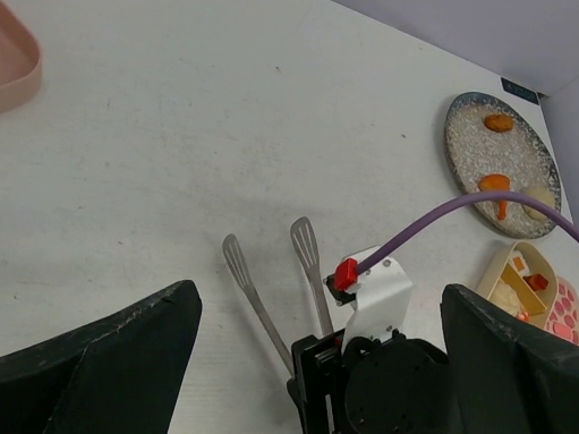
> Left or right of the claw is the glossy pink tray near (10, 58)?
left
> gripper pushed 200mm where it points... still short of the glossy pink tray near (10, 58)? Answer yes or no.
yes
